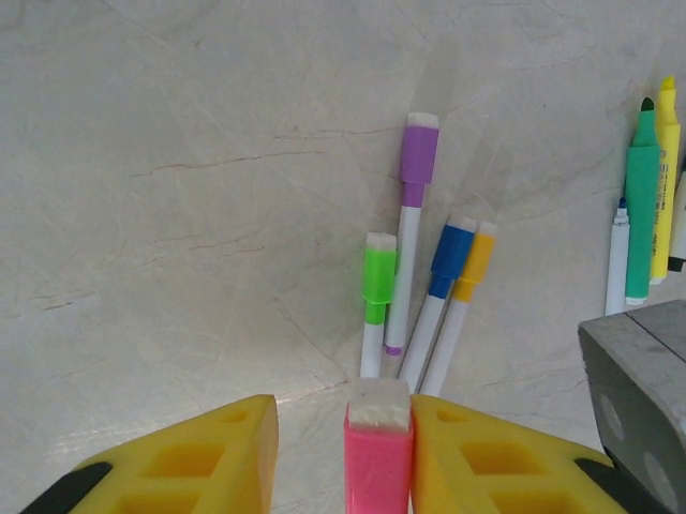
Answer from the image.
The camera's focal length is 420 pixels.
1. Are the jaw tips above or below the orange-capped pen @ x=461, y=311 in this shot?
The jaw tips appear below the orange-capped pen @ x=461, y=311 in the shot.
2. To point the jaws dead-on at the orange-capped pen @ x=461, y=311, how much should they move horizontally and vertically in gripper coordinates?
The sideways and vertical offset from the gripper's axis to the orange-capped pen @ x=461, y=311 is 2.4 inches right and 1.8 inches down.
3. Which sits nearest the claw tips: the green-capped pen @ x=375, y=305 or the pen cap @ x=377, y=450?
Go with the pen cap.
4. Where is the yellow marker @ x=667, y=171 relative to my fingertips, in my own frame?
7.6 inches right, 0.4 inches up and 6.9 inches forward to reach the yellow marker @ x=667, y=171.
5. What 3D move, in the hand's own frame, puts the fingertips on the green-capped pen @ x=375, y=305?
Using the gripper's own axes, the move from the fingertips to the green-capped pen @ x=375, y=305 is 0.7 inches right, 1.2 inches down and 3.7 inches forward.
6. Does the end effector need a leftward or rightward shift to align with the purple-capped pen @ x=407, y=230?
Right, judging by the image.
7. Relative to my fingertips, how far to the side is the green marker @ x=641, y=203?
For the green marker @ x=641, y=203: 7.1 inches right.
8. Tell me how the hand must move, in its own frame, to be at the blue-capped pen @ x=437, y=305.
Measured from the fingertips in the end effector's frame, the blue-capped pen @ x=437, y=305 lies 1.9 inches right, 1.5 inches down and 4.2 inches forward.
